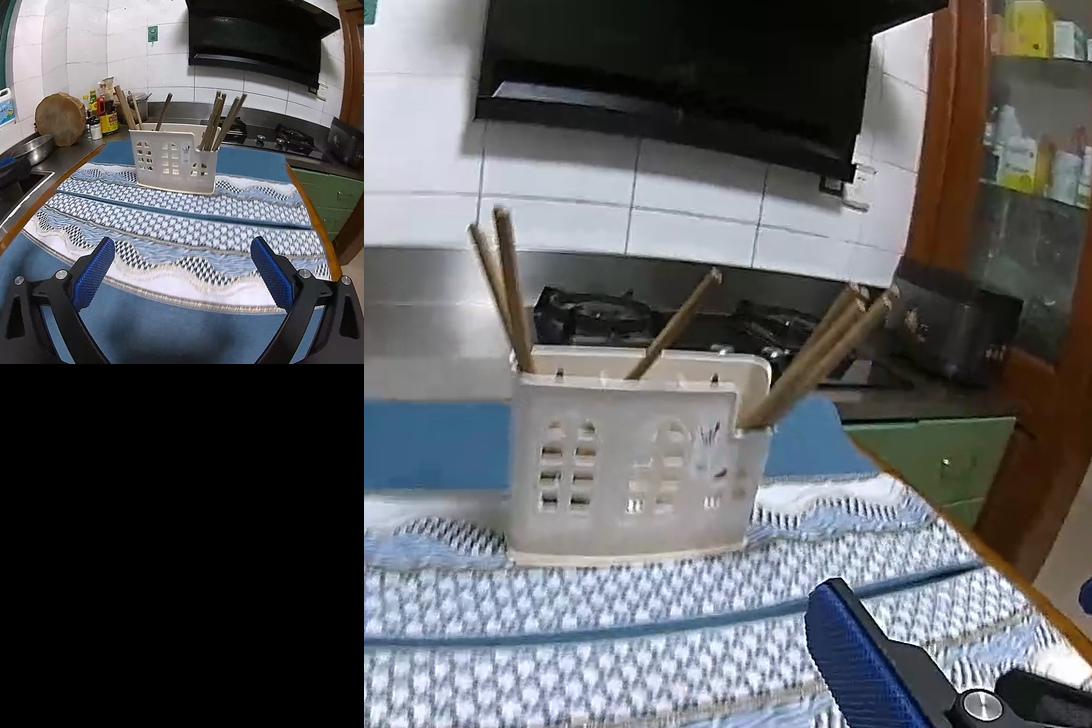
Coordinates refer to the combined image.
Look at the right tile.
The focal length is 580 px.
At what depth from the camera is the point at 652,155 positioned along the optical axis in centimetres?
120.6

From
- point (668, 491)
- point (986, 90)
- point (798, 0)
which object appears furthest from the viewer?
point (986, 90)

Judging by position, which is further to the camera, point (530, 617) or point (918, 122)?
point (918, 122)

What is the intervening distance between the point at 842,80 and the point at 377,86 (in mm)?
1025

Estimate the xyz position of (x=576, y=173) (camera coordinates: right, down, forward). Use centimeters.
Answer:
(-30.1, -40.8, 114.0)

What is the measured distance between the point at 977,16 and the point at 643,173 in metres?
1.114

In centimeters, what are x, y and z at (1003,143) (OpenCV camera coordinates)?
(79.4, -60.6, 138.7)

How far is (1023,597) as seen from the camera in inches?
18.39

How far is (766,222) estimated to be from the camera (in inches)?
55.00

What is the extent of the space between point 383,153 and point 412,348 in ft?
1.508

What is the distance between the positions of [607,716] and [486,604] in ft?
0.375

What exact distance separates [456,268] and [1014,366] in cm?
129.6

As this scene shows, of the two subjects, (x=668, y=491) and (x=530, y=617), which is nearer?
(x=530, y=617)

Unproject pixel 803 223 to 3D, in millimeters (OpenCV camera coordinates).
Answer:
(202, -357, 1446)

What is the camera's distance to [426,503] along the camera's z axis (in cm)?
40.8

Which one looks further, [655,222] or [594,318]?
[655,222]

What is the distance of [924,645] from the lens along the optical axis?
0.382 m

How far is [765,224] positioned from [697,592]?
3.712 ft

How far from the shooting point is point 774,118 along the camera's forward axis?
4.044 feet

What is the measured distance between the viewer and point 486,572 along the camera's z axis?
1.157 feet

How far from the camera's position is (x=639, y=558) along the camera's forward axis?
40.9 cm

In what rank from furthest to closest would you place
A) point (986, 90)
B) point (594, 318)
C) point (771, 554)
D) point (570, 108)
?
point (986, 90), point (570, 108), point (594, 318), point (771, 554)

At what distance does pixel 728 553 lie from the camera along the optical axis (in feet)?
1.453
